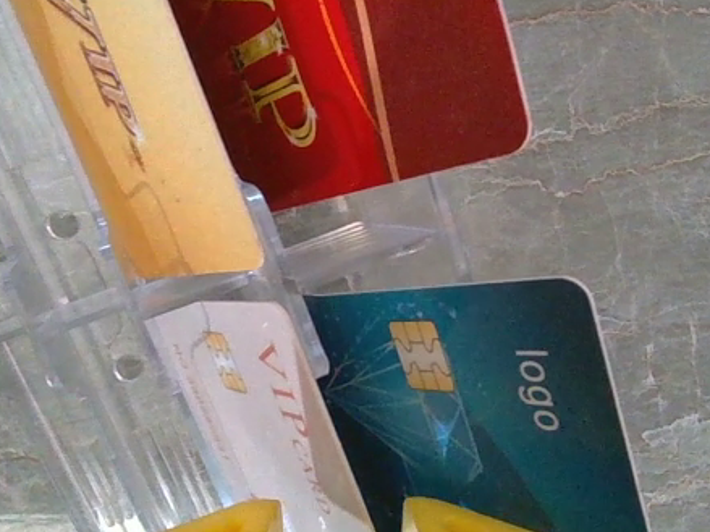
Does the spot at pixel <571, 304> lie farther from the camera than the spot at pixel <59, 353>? no
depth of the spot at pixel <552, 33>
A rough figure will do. roughly 176 mm
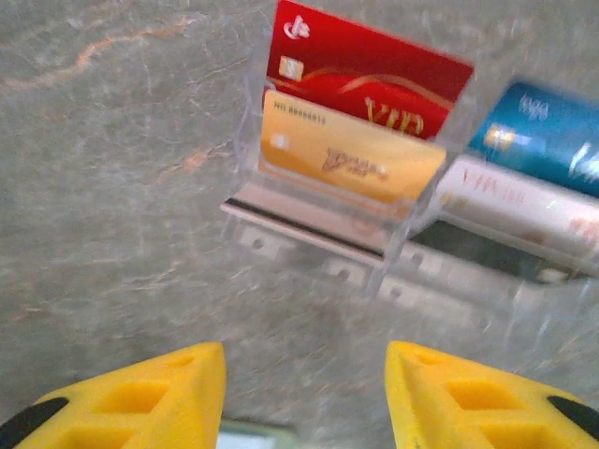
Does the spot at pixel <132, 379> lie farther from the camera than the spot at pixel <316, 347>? no
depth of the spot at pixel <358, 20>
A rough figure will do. roughly 264 mm
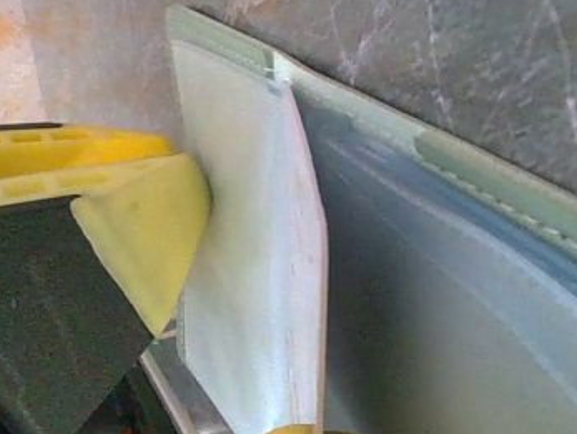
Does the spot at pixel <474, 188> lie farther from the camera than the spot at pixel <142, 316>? no
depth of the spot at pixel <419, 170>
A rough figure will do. roughly 83 mm
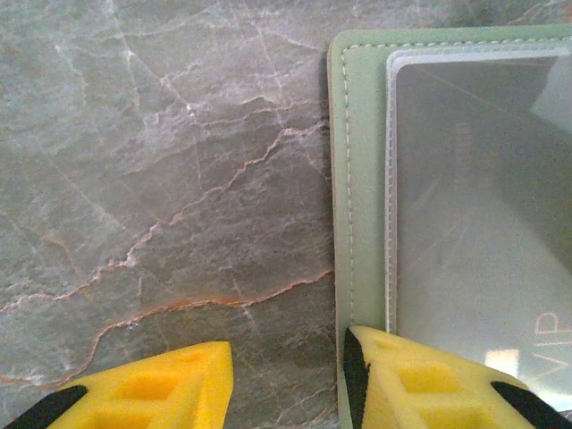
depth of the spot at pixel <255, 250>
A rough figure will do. roughly 89 mm
